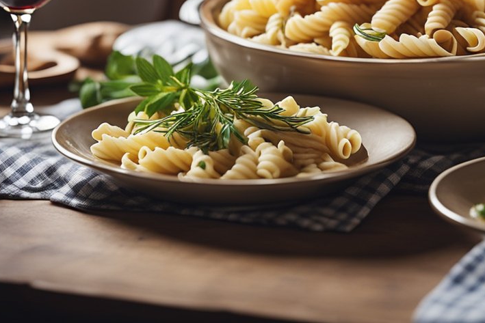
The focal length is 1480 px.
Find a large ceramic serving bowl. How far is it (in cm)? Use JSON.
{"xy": [440, 81], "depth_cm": 109.7}
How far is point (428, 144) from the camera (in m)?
1.153
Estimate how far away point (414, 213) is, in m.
1.032
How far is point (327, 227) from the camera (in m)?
0.996
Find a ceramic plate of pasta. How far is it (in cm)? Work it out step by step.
Location: (234, 147)
Edge pixels: (55, 147), (412, 145)
Size in pixels = sqrt((412 - 55)^2 + (147 - 145)^2) = 357 px
Physical size: about 24.9 cm
Distance = focal length * physical size / size in pixels = 1480 * 24.9 / 357 = 103.2 cm
